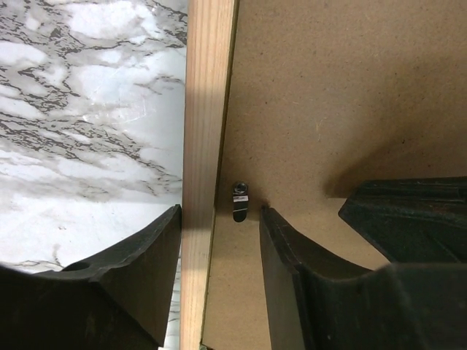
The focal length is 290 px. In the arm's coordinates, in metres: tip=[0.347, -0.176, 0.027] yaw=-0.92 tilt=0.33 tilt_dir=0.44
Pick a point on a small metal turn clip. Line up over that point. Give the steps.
Small metal turn clip: at (241, 187)
Spot straight below the gripper: (223, 212)
Error right in the picture ≈ 0.010 m
Error up in the picture ≈ 0.016 m
Picture right, in the arm's axes = (cos(yaw), sin(yaw)) = (cos(-0.92), sin(-0.92)) = (0.606, -0.796)
Picture up, in the arm's axes = (-sin(yaw), cos(yaw)) = (0.796, 0.606)
Move = error right × picture right + error up × picture up = 0.010 × (0.606, -0.796) + 0.016 × (0.796, 0.606) = (0.019, 0.002) m
Goal = tip + move = (0.347, -0.176) + (0.019, 0.002) = (0.366, -0.174) m
Distance to move = √(0.019² + 0.002²) = 0.019 m
Lined up to begin with (within 0.02 m)? 0.019 < 0.02, so yes
